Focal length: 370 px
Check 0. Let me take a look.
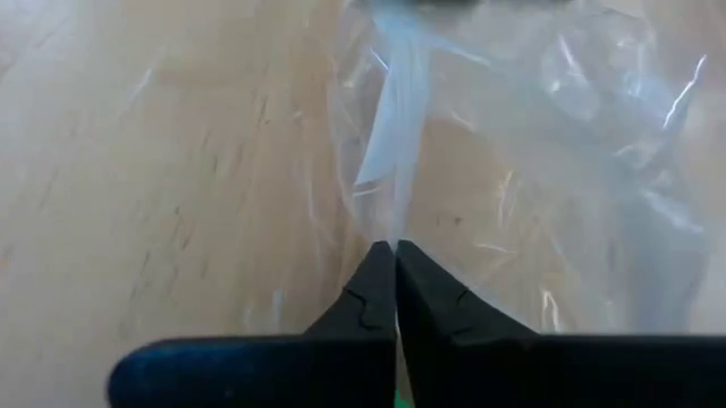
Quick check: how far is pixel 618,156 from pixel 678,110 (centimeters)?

5.0 cm

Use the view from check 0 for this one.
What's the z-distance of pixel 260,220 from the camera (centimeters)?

11.4 cm

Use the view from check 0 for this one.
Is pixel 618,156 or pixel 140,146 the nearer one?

Pixel 140,146

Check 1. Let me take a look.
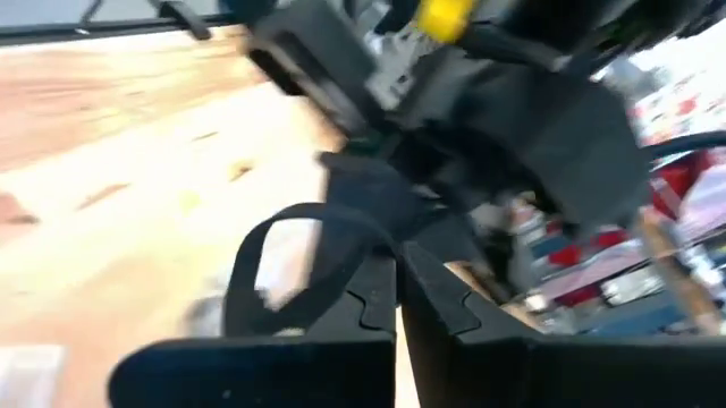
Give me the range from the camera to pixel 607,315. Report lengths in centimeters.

116.3 cm

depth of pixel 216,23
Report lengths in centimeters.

49.4 cm

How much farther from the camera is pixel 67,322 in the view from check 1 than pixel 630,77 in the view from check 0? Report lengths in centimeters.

5.3 cm

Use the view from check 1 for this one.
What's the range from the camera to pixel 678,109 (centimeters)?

241.9 cm

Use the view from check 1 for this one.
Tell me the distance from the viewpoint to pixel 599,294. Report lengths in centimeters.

288.2 cm

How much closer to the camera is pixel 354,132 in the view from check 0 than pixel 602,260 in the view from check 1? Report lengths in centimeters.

248.2 cm

